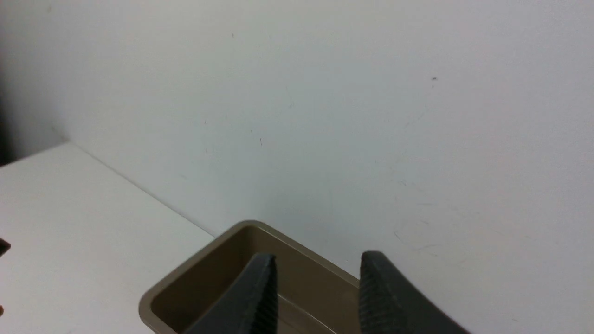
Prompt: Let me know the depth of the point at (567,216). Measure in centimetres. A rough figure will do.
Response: Close to 41 centimetres.

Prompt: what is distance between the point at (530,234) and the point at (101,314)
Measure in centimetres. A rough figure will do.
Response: Close to 56 centimetres.

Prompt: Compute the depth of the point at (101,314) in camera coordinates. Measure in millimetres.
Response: 602 millimetres from the camera.

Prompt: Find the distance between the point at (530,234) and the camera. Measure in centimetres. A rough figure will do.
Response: Somewhere near 44 centimetres.

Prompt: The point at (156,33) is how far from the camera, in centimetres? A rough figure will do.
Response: The camera is 63 centimetres from the point at (156,33).

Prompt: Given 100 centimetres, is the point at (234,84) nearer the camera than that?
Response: yes

